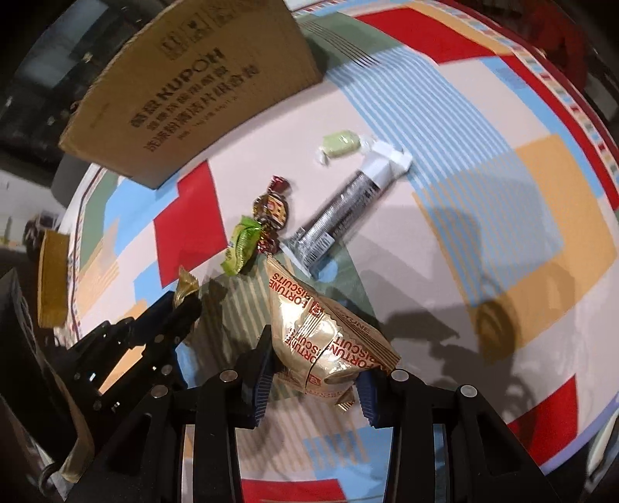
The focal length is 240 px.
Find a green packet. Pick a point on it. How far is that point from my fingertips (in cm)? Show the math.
Where the fingertips would meet: at (314, 332), depth ≈ 12.9 cm
Green packet: at (246, 235), depth ≈ 15.9 cm
Forward = object depth - fingertip depth = 15.9 - 12.9 = 3.0 cm
Right of the fingertips ≈ -4.7 cm
Down from the fingertips ≈ -5.8 cm
Total distance = sqrt(forward^2 + right^2 + down^2) = sqrt(3.0^2 + (-4.7)^2 + (-5.8)^2) = 8.0 cm
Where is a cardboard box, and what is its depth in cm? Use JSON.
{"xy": [138, 110], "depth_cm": 12.8}
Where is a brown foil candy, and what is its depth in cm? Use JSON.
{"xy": [323, 344], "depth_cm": 8.4}
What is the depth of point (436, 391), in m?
0.068
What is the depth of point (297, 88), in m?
0.180
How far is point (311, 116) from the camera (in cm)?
17.7
